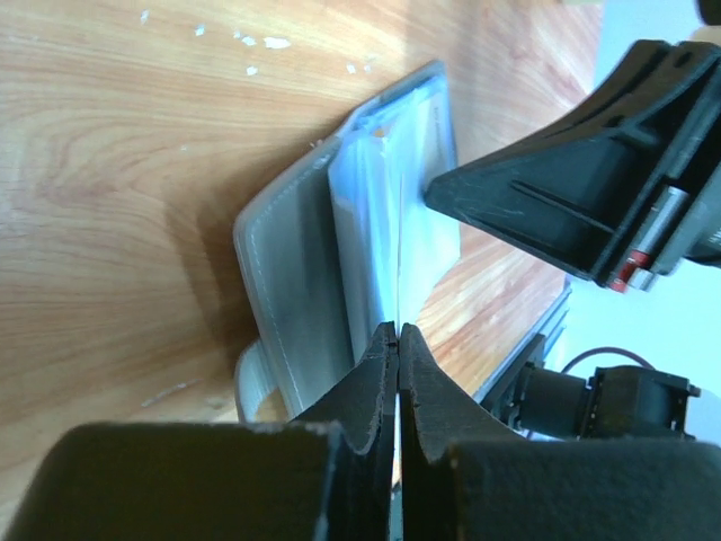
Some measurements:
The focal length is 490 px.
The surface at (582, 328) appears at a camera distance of 713 mm.
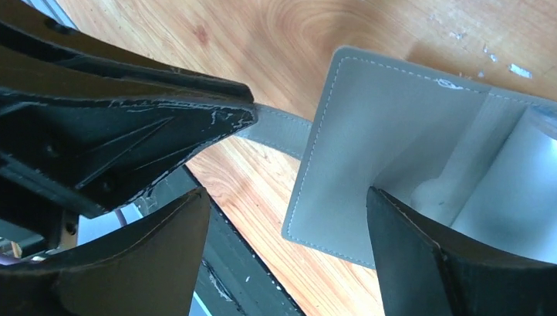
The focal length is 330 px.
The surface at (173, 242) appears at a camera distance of 104 mm.
